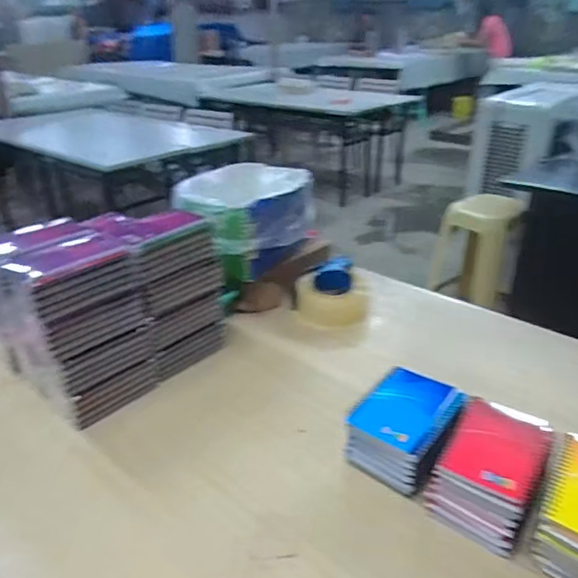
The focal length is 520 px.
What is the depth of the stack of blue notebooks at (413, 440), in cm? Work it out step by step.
Edge pixels: (423, 375), (372, 477)
Real span ≈ 13.8 cm
Span in the image = √((423 - 372)² + (477 - 375)²) = 114 px
Distance = focal length × real span / span in the image = 520 × 13.8 / 114 = 62.9 cm
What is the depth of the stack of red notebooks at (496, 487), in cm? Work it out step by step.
Edge pixels: (514, 411), (464, 535)
Real span ≈ 14.7 cm
Span in the image = √((514 - 464)² + (535 - 411)²) = 134 px
Distance = focal length × real span / span in the image = 520 × 14.7 / 134 = 57.0 cm
